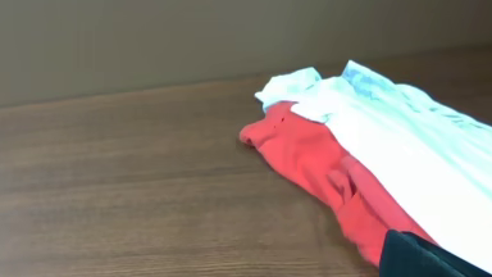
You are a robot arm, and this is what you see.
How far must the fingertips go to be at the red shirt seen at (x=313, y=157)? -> 12.8 inches
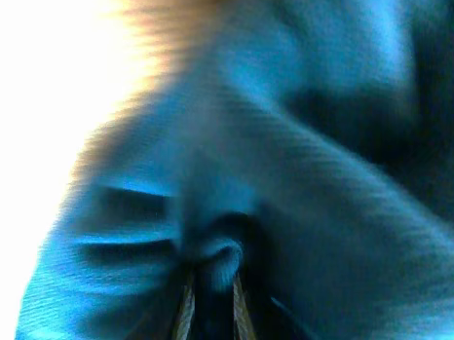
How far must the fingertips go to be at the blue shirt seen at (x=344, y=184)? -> 1.8 inches
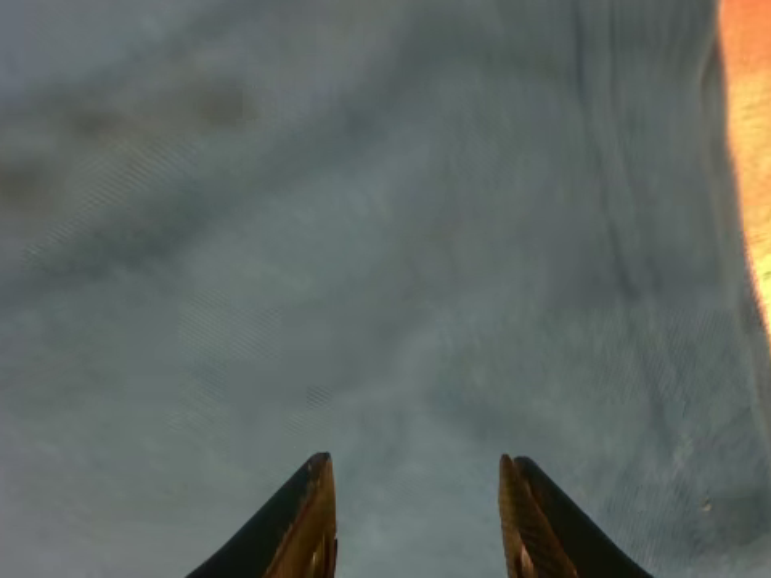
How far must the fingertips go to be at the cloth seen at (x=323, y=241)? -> 2.3 inches
